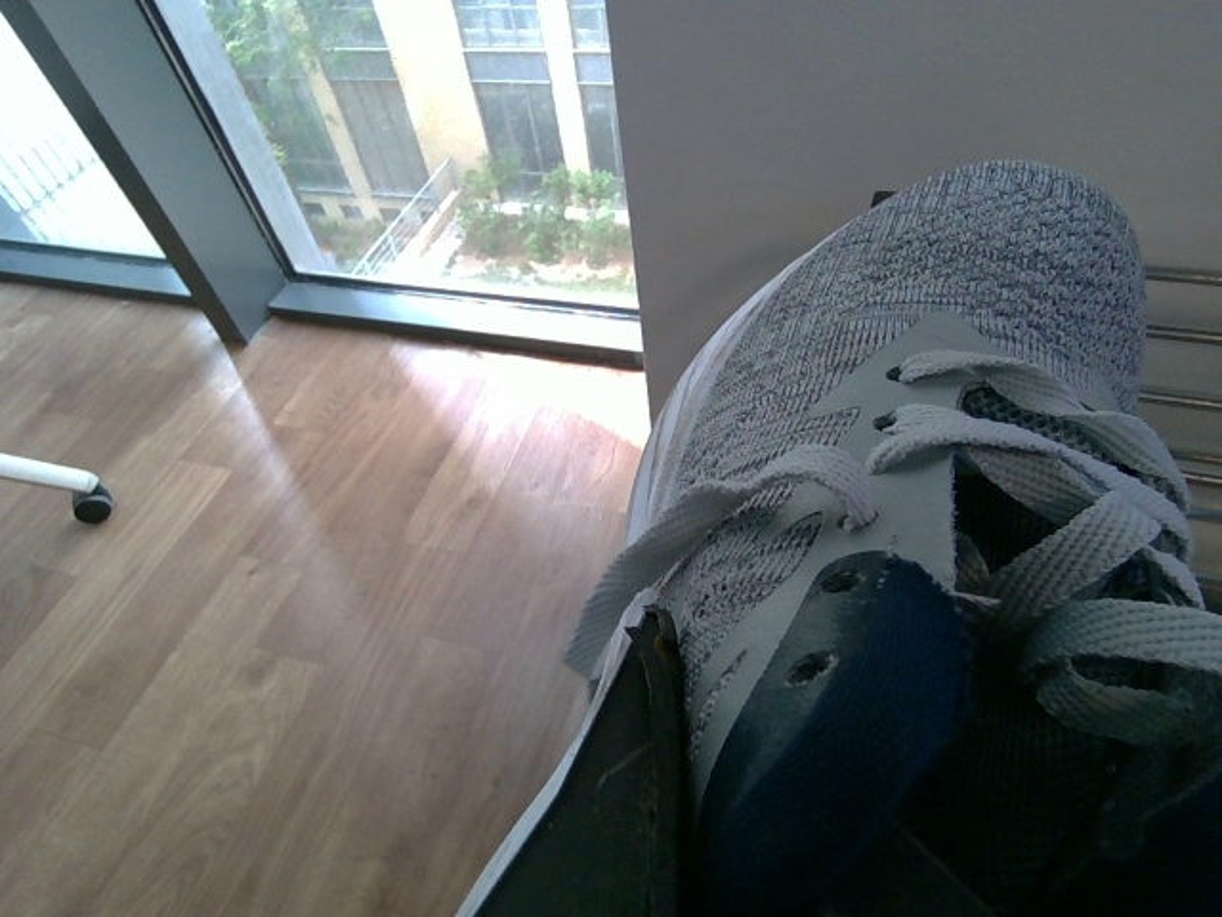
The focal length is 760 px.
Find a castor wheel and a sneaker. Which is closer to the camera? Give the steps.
Castor wheel: pixel (90, 507), depth: about 116.0 cm
Sneaker: pixel (909, 526), depth: about 8.4 cm
Depths: 8.4 < 116.0
Closer to the camera: sneaker
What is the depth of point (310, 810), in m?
0.843
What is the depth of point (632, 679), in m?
0.080
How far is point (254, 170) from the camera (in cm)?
136.9
